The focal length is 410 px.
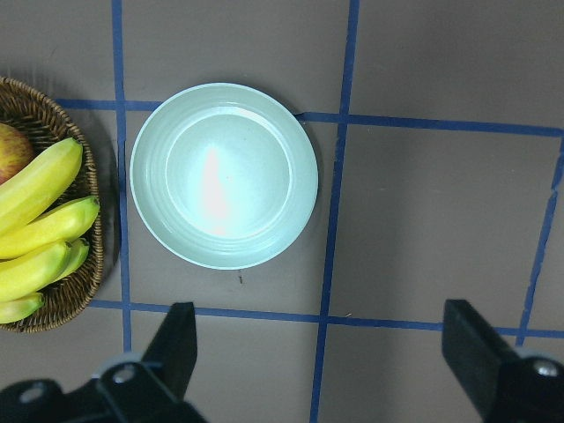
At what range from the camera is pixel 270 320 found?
499 millimetres

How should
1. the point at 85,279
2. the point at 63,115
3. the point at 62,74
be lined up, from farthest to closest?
the point at 85,279
the point at 62,74
the point at 63,115

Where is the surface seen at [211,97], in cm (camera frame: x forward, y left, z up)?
(41.8, 7.8, 11.4)

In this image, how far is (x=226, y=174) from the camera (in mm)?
449

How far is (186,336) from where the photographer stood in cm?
13.2

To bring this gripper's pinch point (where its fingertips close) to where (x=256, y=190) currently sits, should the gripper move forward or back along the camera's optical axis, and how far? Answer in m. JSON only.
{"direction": "forward", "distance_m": 0.293}

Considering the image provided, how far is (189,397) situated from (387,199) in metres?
0.352

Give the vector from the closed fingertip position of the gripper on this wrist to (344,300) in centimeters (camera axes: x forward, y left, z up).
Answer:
(33.1, -5.4, -6.9)

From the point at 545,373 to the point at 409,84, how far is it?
379 millimetres

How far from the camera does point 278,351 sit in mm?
509

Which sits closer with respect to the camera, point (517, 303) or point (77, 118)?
point (77, 118)

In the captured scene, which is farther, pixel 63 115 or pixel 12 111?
pixel 12 111

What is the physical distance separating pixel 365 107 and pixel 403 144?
5.7cm

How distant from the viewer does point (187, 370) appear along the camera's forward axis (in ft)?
0.436

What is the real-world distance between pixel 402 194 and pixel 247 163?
17.4 centimetres

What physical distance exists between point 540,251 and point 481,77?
210 mm

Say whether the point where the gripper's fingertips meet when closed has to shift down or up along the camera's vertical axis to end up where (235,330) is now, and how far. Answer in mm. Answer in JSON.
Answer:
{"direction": "down", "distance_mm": 109}

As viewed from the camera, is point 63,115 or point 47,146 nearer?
point 63,115

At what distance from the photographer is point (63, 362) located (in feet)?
1.706

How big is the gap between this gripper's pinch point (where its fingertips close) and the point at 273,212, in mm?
301

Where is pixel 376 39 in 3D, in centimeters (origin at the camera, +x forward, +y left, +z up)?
(41.9, -8.9, 17.4)

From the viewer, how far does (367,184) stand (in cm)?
45.5

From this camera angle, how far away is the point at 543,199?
0.455 meters

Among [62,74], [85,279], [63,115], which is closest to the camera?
[63,115]

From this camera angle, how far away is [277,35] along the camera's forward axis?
42.0 centimetres

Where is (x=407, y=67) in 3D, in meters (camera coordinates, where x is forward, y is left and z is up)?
(0.425, -0.122, 0.147)

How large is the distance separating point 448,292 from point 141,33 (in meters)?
0.442
